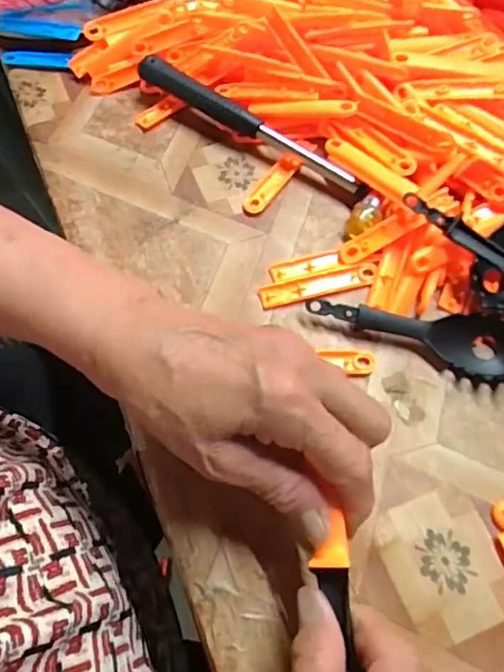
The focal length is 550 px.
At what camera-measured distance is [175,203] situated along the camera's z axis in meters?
0.37

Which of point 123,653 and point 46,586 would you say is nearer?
point 46,586

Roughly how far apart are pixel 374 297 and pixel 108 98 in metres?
0.25

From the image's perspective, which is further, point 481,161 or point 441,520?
point 481,161

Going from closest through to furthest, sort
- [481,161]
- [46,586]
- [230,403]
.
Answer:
[230,403]
[46,586]
[481,161]

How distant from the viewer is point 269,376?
0.23 meters

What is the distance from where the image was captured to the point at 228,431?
0.759 feet

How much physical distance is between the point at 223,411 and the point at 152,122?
26.1 centimetres

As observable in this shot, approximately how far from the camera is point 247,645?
0.27m

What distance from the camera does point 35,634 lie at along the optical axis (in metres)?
0.23

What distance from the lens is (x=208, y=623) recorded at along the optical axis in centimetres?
27.3

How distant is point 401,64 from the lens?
369mm

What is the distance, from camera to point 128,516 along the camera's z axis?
0.39 m

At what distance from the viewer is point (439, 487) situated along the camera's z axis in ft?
1.00

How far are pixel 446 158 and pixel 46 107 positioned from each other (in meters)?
0.29

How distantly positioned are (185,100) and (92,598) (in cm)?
33.2

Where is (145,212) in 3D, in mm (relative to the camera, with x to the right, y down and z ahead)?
(-73, -85, 364)

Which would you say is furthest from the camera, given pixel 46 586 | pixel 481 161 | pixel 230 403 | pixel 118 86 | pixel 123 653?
pixel 118 86

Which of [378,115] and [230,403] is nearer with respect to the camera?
[230,403]

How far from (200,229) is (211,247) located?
0.056 ft

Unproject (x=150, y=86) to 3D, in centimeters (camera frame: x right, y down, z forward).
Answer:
(-7.9, -19.4, 40.9)

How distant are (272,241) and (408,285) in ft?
0.29

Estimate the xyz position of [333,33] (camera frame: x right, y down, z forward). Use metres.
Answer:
(0.056, -0.212, 0.375)
